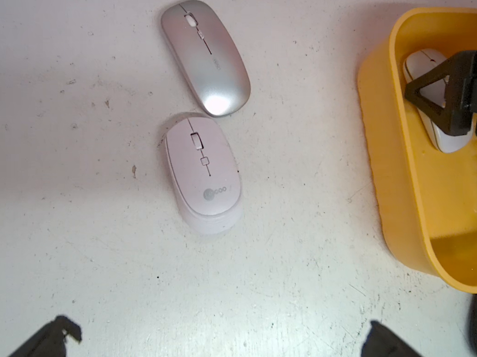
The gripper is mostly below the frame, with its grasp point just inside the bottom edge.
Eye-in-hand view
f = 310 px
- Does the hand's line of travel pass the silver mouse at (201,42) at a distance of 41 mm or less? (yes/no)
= No.
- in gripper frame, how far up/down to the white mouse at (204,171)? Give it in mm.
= down: 32
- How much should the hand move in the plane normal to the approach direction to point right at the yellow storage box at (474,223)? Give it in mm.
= right: 290, down: 117
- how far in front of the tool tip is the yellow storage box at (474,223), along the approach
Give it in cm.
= 21.6
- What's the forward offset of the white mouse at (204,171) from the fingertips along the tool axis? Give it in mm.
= 170
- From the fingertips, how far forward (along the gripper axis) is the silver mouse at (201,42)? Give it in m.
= 0.249
